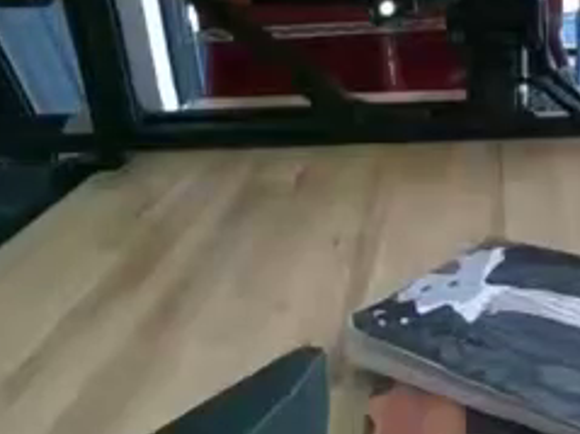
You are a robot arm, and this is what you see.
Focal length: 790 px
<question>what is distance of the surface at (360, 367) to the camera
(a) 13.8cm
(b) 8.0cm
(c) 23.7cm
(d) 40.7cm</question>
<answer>d</answer>
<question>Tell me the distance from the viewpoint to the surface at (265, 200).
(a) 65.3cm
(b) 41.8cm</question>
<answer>a</answer>
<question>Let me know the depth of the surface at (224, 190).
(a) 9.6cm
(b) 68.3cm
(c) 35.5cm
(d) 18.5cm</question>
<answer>b</answer>
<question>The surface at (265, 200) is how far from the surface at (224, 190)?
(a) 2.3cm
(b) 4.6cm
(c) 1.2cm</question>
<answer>b</answer>
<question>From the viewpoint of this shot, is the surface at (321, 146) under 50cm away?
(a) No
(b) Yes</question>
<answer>a</answer>
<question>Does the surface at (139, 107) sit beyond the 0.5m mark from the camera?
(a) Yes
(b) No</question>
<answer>a</answer>
